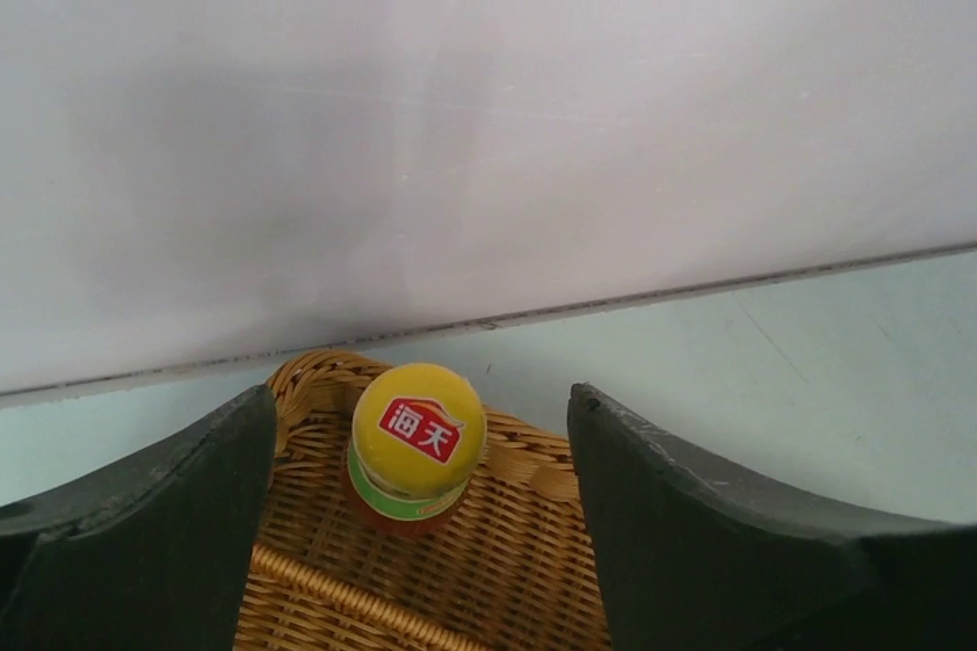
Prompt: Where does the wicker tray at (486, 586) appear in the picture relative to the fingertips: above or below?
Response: below

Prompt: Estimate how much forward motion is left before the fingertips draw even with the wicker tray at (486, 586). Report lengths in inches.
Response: 0.3

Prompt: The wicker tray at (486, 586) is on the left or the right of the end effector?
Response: right

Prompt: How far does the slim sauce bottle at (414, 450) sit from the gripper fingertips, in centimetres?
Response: 1.5

